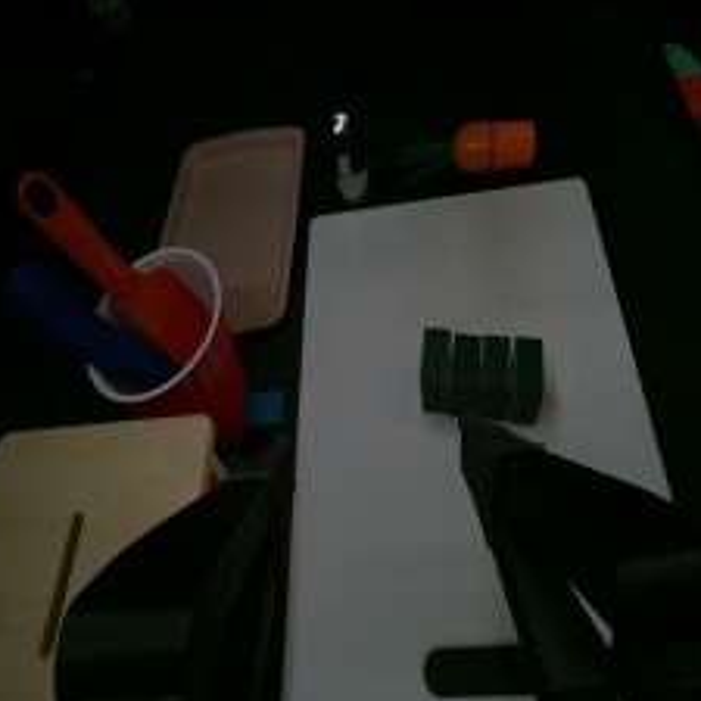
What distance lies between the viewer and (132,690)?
6.9cm

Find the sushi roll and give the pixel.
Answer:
(484, 372)

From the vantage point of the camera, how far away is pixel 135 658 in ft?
0.226

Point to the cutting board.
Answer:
(437, 440)

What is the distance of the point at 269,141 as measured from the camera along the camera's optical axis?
54.7 centimetres

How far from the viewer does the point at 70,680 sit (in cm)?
6.9

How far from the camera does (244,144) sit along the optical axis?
0.554m

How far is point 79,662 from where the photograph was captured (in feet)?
0.227

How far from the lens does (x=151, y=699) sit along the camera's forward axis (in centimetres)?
6.9

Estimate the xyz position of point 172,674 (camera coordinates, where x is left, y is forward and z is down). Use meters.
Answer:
(0.025, 0.069, 0.034)

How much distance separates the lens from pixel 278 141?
545 mm
